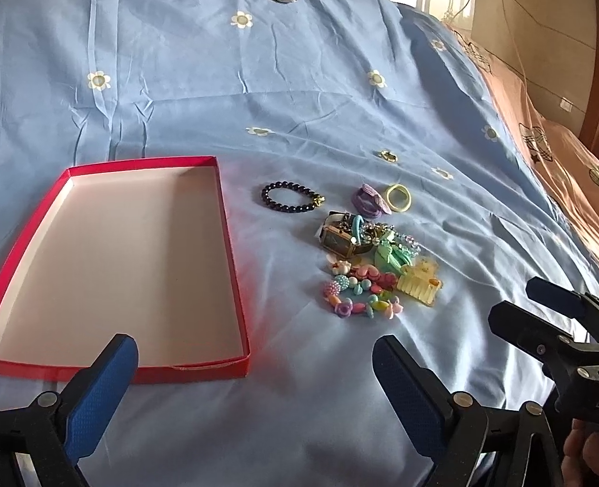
What distance separates the gold watch seen at (x=338, y=239) from the camera?
Options: 57.6 centimeters | 28.2 centimeters | 40.3 centimeters
Answer: 28.2 centimeters
Distance of the spot at (x=210, y=460) from the lens?
Options: 19.2 centimeters | 12.1 centimeters | 30.6 centimeters
Answer: 12.1 centimeters
Could you estimate how far the spot at (x=213, y=124) is from the camera?
Options: 8.0 centimeters | 14.5 centimeters | 47.5 centimeters | 26.3 centimeters
Answer: 47.5 centimeters
The spot at (x=314, y=109) vs the spot at (x=419, y=404), which is nearer the lens?
Options: the spot at (x=314, y=109) | the spot at (x=419, y=404)
Answer: the spot at (x=419, y=404)
Of the spot at (x=322, y=288) and the spot at (x=175, y=144), is the latter farther from the camera?
Options: No | Yes
Answer: Yes
